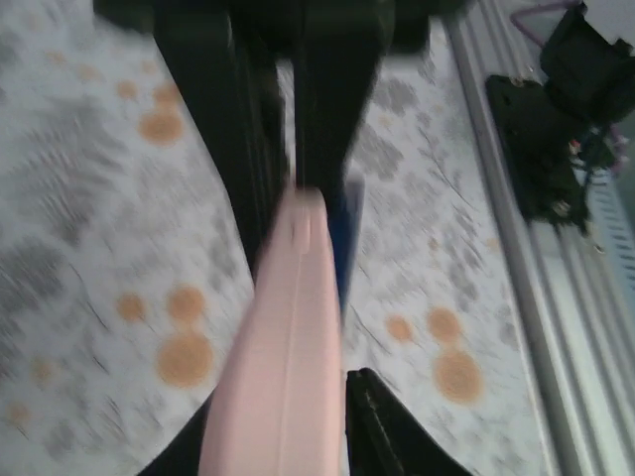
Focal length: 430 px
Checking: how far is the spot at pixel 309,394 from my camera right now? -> That's 0.061 meters.
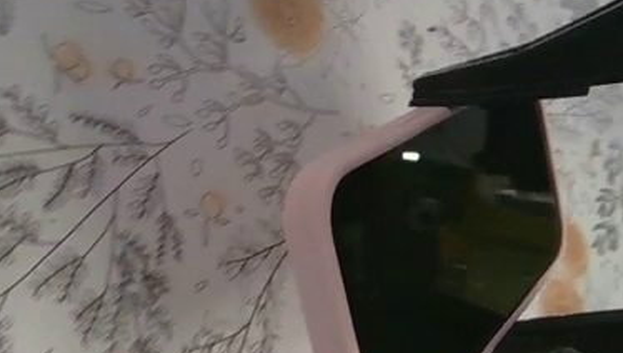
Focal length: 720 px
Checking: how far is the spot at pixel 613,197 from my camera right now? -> That's 0.448 meters.
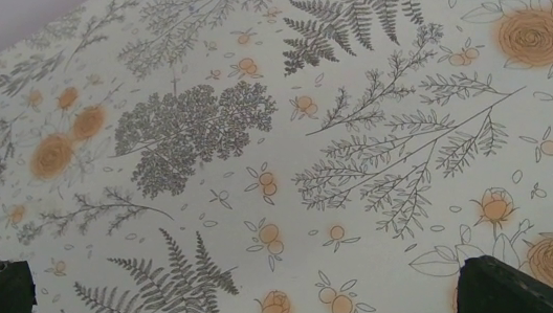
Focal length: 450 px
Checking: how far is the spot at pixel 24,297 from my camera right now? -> That's 0.091 meters.
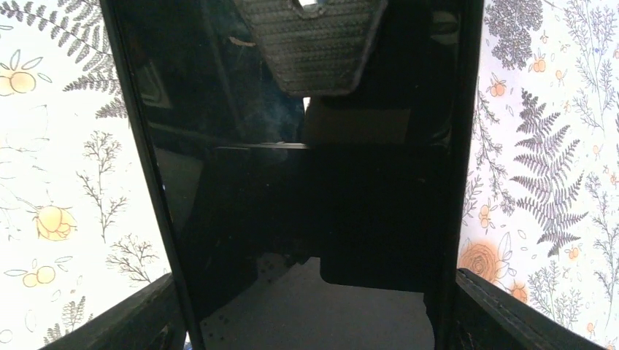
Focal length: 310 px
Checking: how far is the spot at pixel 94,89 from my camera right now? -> That's 0.166 meters.
